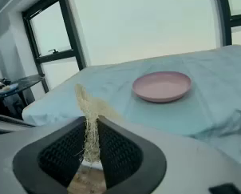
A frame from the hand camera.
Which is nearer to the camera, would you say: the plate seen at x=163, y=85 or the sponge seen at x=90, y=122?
sponge
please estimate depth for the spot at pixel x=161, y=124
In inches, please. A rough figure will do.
15
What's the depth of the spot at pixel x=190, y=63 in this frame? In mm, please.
698
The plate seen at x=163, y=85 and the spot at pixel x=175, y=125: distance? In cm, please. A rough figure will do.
25
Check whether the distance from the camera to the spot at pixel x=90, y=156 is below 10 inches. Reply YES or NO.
YES
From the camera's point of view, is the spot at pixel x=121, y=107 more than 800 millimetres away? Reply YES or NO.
NO
